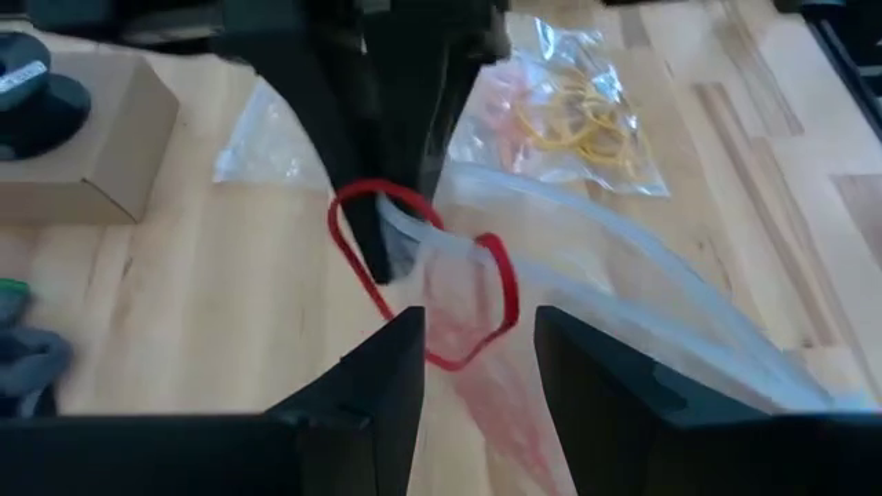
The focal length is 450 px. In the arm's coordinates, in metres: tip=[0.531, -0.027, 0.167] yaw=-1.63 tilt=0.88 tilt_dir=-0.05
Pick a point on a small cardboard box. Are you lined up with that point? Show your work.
Small cardboard box: pixel (80, 185)
Spot straight below the gripper: (469, 430)
Error right in the image ~ -0.223 m
Error up in the image ~ 0.125 m
Image right, in the arm's axes = (cos(yaw), sin(yaw)) = (cos(-1.63), sin(-1.63)) = (-0.059, -0.998)
Image up, in the arm's axes = (-sin(yaw), cos(yaw)) = (0.998, -0.059)
Move = error right * image right + error up * image up = -0.223 * (-0.059, -0.998) + 0.125 * (0.998, -0.059) = (0.138, 0.215) m
Target = tip + move = (0.531, -0.027) + (0.138, 0.215) = (0.669, 0.188) m
Distance to move = sqrt(0.138**2 + 0.215**2) = 0.255 m
Lined up (within 0.02 m)? 0.255 >= 0.02, so no
